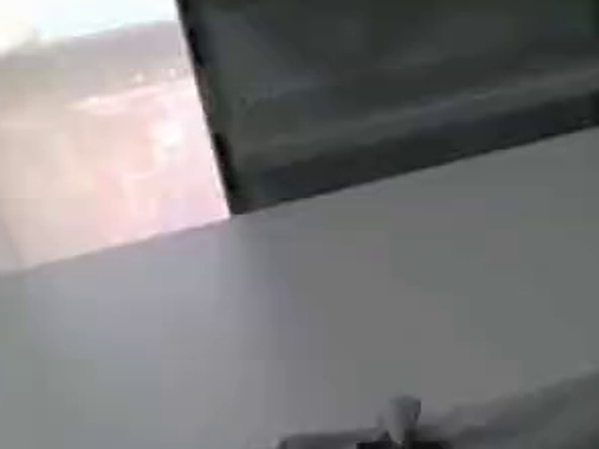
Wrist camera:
<question>Let me know the depth of the point at [23, 79].
A. 0.75 metres B. 1.64 metres C. 0.34 metres D. 0.16 metres</question>
<answer>B. 1.64 metres</answer>
<question>How far is the point at [122, 330] away from the point at [23, 79]?
A. 1.38 metres B. 0.92 metres</question>
<answer>A. 1.38 metres</answer>
<question>How far into the scene is the point at [340, 158], counting from the camera?
A. 1.51 metres B. 2.80 metres</question>
<answer>A. 1.51 metres</answer>
<question>depth from camera for the point at [312, 27]
A. 1.47 metres B. 0.98 metres C. 2.22 metres</question>
<answer>A. 1.47 metres</answer>
